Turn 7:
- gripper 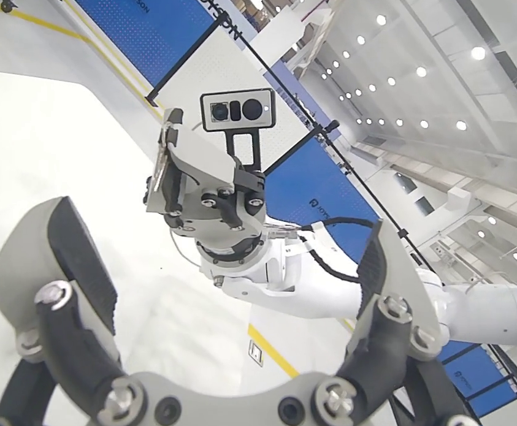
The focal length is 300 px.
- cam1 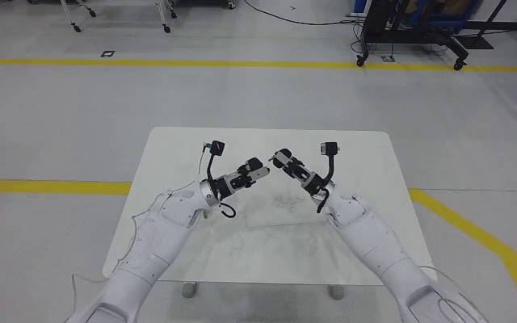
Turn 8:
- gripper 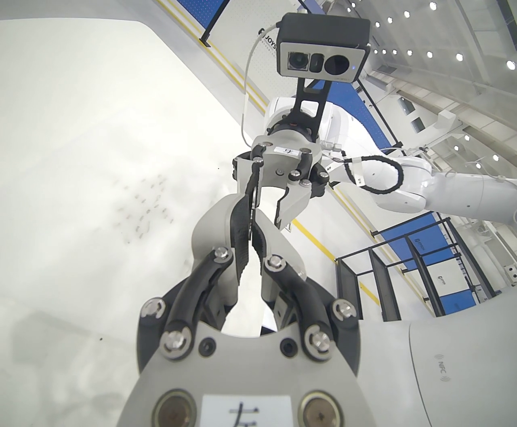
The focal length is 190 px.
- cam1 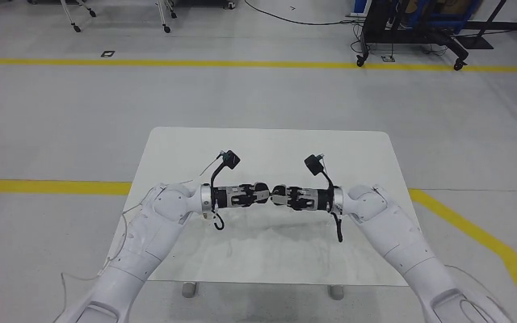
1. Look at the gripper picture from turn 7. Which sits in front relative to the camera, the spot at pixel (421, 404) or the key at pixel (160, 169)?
The spot at pixel (421, 404)
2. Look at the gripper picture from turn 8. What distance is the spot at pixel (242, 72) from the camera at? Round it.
2.53 meters
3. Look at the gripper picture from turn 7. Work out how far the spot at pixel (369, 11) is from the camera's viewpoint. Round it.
5.10 meters
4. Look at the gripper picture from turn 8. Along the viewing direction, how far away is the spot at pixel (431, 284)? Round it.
1.48 meters
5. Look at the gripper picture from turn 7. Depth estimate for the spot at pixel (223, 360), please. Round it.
0.44 meters
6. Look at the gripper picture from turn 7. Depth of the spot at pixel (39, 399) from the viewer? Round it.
0.07 meters
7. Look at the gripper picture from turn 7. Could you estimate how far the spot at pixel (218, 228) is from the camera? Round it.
0.22 meters
